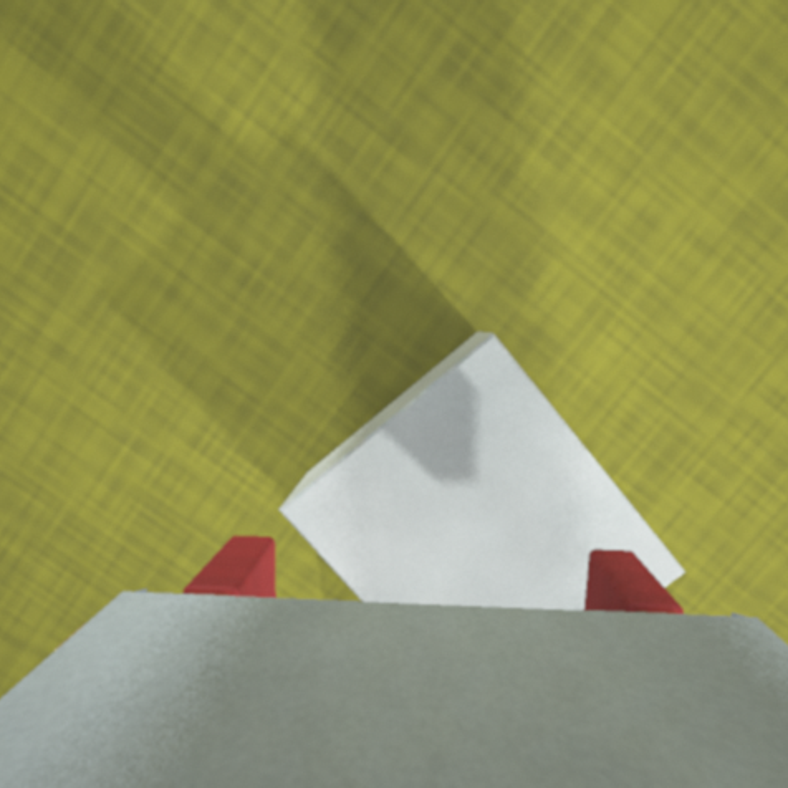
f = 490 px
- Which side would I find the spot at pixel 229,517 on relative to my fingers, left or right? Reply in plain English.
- Pretty sure it's left.
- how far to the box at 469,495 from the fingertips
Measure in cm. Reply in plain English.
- approx 2.8 centimetres
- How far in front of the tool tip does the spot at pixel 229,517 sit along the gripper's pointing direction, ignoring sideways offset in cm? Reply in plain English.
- I'd say 5.4 centimetres.
